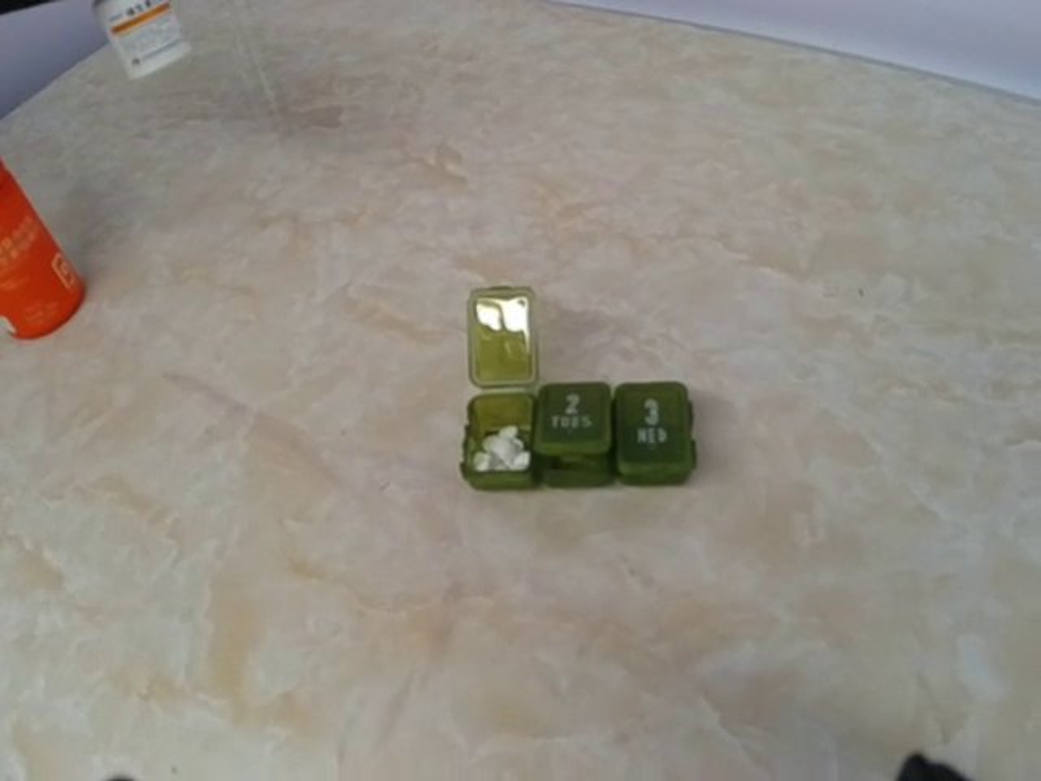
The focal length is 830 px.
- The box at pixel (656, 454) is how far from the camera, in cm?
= 30.1
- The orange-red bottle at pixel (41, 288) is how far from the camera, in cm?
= 42.1
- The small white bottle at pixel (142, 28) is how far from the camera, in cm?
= 33.5
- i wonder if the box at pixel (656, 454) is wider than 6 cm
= no
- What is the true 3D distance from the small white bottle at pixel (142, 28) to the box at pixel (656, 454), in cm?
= 28.8
